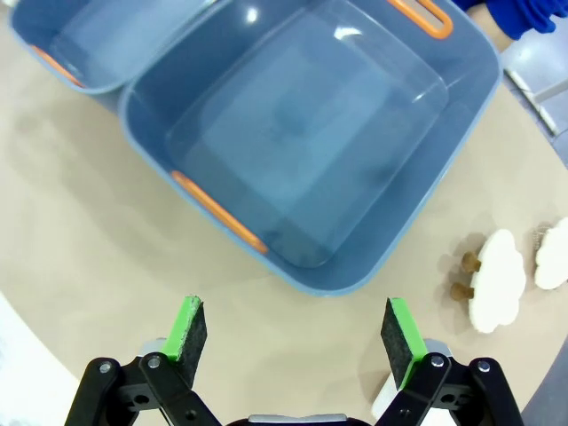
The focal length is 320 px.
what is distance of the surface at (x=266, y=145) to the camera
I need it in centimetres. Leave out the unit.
28.0

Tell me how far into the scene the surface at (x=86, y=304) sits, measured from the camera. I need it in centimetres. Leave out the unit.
26.1

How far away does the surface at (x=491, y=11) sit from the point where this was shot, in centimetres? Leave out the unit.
40.3

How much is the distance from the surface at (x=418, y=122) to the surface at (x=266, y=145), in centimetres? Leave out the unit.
15.4

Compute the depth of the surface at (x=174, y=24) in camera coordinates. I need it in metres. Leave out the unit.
0.276

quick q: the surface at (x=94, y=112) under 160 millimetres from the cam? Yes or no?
no

